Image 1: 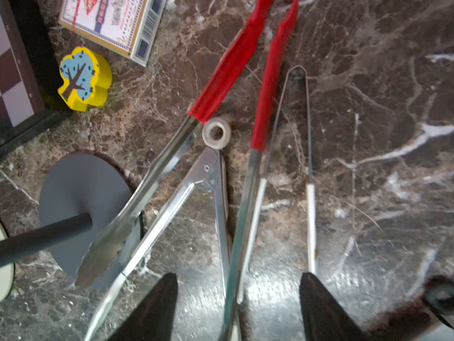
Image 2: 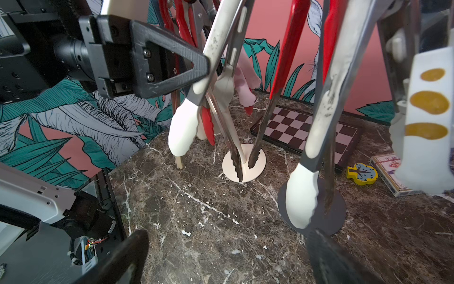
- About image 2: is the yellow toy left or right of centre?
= right
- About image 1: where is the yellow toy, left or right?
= left
